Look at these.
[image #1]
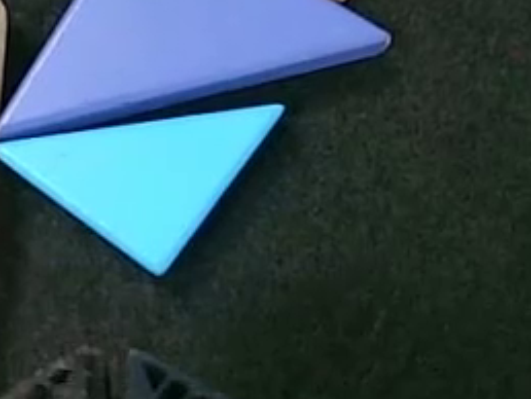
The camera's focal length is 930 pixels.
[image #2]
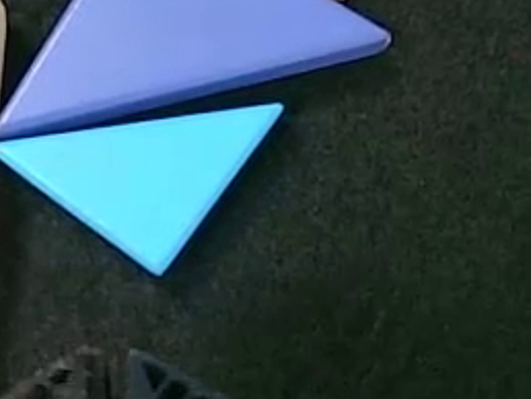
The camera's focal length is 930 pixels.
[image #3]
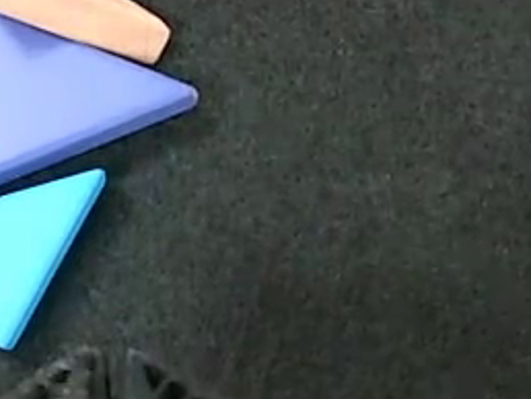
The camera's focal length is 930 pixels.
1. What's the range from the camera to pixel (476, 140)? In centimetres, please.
approx. 17.7 cm
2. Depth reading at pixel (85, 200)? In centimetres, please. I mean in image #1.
approx. 15.2 cm
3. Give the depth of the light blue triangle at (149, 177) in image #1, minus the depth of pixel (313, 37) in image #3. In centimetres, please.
-2.4 cm
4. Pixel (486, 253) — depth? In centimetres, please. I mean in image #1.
approx. 16.6 cm
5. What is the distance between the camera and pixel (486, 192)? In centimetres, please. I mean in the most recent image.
approx. 17.5 cm
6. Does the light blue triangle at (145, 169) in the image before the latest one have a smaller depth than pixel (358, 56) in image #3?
yep
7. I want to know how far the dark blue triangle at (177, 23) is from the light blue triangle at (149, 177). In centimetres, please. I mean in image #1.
approx. 2.6 cm
